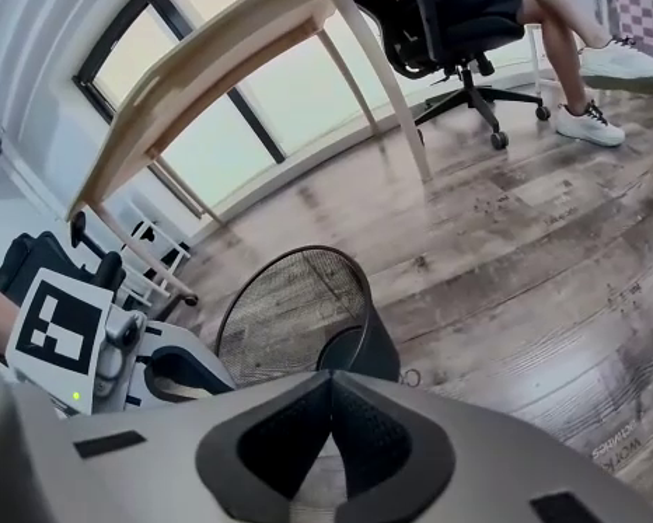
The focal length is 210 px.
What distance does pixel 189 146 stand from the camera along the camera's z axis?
1.39 m

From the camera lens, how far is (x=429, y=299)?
440mm

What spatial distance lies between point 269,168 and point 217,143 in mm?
453

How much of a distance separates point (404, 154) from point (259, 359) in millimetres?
1005

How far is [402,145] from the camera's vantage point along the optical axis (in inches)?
37.76

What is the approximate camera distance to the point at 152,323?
0.16 metres

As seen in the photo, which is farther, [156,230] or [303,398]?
[156,230]

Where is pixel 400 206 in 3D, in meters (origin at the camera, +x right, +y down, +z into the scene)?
(0.245, -0.185, 0.679)

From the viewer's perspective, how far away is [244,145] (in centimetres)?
146.1

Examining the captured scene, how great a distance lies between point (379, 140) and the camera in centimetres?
111.8

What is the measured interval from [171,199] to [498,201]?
2092 millimetres

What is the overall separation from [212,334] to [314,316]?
0.48 m

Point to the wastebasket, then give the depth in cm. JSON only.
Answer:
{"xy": [290, 313], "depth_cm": 62.5}

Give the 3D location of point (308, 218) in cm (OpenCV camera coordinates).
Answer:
(-7.7, -19.2, 92.6)

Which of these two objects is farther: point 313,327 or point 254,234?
point 254,234

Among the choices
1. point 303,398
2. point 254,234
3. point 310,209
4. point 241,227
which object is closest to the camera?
point 303,398

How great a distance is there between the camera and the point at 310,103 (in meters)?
1.32

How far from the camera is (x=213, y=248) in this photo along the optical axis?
1.31 meters
